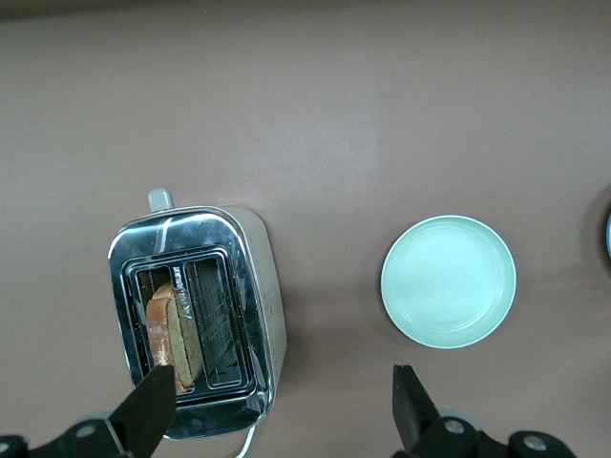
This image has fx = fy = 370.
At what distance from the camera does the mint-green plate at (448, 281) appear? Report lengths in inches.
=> The mint-green plate at (448, 281) has a depth from the camera of 21.9 inches.
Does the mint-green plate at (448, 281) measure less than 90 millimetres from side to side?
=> no
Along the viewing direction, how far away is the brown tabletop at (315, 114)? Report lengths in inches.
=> The brown tabletop at (315, 114) lies at roughly 21.6 inches from the camera.
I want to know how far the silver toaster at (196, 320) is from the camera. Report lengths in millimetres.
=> The silver toaster at (196, 320) lies at roughly 401 millimetres from the camera.
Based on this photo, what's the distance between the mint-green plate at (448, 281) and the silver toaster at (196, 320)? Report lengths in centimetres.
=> The straight-line distance between the mint-green plate at (448, 281) and the silver toaster at (196, 320) is 36.7 centimetres.
